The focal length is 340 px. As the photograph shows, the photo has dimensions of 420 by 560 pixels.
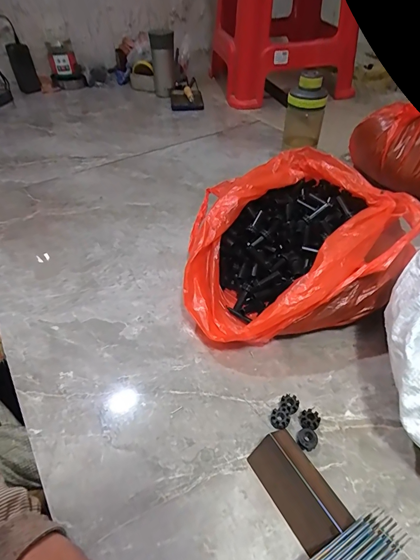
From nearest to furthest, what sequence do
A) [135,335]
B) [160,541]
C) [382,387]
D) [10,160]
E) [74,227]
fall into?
[160,541] → [382,387] → [135,335] → [74,227] → [10,160]

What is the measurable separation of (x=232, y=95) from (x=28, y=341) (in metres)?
0.94

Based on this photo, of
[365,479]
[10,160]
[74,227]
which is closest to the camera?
[365,479]

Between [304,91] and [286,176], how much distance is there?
0.705 feet

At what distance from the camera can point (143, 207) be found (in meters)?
0.66

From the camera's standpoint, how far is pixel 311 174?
54.2 centimetres

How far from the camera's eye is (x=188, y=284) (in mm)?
432

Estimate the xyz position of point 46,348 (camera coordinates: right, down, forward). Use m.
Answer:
(-0.204, 0.086, 0.428)

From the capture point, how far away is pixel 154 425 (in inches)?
13.95

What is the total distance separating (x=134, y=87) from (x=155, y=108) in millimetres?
109

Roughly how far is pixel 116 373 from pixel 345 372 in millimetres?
265

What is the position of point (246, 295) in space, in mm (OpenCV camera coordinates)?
(49, 21, 456)

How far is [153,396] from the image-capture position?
1.241 ft

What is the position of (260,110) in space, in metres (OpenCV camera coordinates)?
(0.158, -0.529, 1.068)

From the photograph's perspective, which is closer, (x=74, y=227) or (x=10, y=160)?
(x=74, y=227)

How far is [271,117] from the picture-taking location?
3.302 ft

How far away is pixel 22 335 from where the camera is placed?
44.3 centimetres

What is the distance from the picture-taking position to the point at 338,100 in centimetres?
109.3

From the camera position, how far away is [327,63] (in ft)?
3.38

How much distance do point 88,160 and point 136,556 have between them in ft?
2.52

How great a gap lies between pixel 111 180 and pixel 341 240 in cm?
52.0

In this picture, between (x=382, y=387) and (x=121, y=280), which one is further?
(x=121, y=280)

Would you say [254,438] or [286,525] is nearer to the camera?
[286,525]
